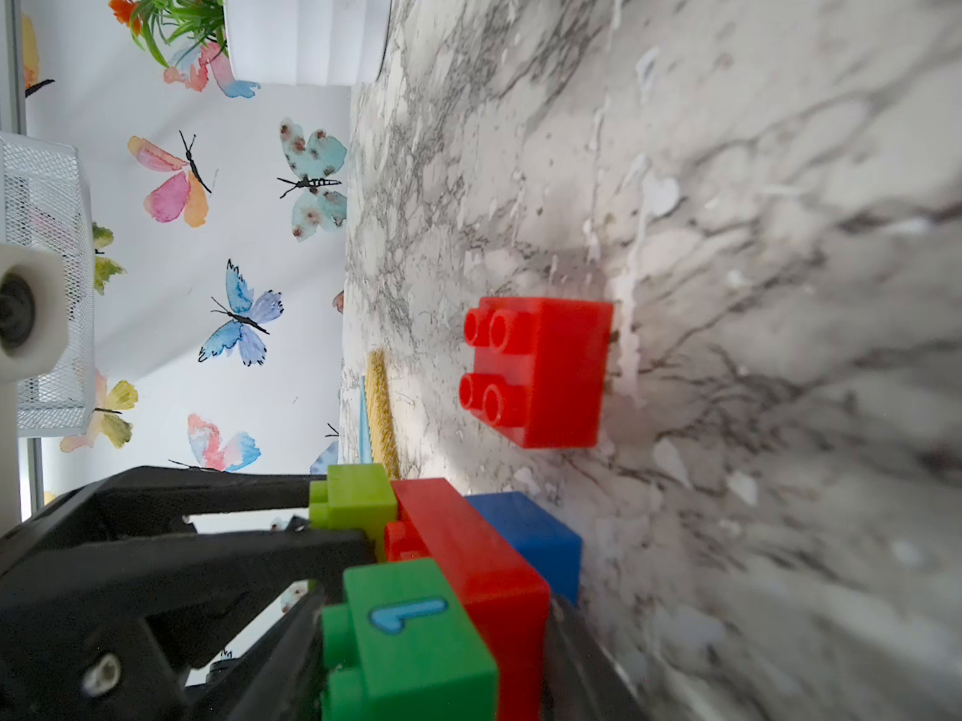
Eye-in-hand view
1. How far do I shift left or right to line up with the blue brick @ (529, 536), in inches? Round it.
Right by 1 inch
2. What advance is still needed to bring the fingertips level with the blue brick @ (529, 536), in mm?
16 millimetres
